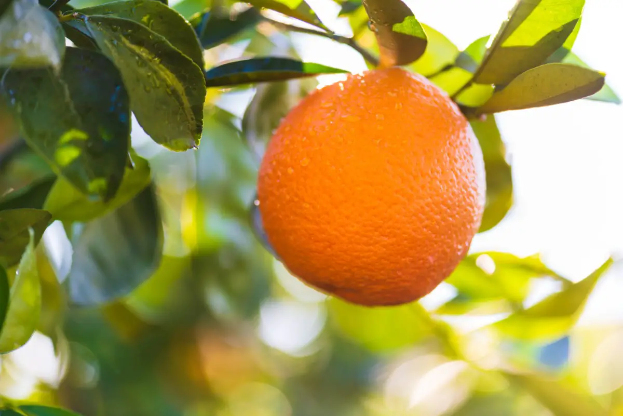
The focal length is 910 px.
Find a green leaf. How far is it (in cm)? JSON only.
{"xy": [264, 70], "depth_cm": 30.5}
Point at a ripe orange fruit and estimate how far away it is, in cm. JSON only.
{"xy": [373, 187], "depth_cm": 28.6}
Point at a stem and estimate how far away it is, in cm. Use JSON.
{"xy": [329, 36], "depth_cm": 31.4}
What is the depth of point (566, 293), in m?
0.39
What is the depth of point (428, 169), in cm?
28.8
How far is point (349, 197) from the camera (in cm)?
28.8
